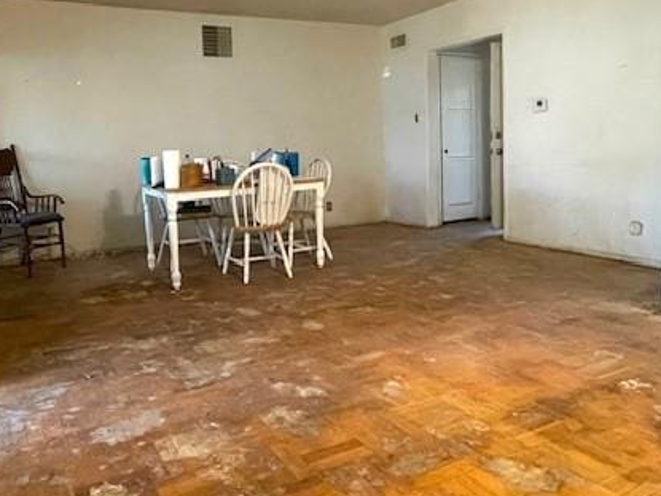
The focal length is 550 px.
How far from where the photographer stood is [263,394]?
7.14ft

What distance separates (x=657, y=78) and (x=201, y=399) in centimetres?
387

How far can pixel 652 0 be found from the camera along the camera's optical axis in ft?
13.2

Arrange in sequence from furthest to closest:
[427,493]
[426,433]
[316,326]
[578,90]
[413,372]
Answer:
[578,90] > [316,326] > [413,372] > [426,433] > [427,493]

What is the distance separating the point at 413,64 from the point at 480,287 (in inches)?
134

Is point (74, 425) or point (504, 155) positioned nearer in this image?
point (74, 425)

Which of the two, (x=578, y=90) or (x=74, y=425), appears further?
(x=578, y=90)

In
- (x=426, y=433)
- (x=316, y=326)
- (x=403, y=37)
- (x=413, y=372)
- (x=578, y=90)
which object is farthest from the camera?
(x=403, y=37)

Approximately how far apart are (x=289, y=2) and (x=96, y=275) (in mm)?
3171

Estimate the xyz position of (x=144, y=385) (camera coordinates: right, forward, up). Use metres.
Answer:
(-0.77, 2.26, -0.56)

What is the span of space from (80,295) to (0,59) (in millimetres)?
2525

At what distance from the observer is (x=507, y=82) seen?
516 cm

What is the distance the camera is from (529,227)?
522 centimetres

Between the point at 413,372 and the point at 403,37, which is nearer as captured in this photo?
the point at 413,372

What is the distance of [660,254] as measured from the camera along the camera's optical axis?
4246 mm

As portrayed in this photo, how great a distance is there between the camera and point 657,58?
4044mm

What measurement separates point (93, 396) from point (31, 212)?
9.84 ft

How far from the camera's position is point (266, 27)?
585cm

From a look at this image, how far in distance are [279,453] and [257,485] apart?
172mm

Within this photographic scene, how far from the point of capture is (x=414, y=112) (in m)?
6.31

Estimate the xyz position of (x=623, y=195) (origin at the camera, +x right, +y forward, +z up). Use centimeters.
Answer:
(223, 442, 42)

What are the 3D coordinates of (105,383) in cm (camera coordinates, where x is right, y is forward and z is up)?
(-94, 228, -56)

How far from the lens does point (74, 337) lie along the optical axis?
2.84 meters
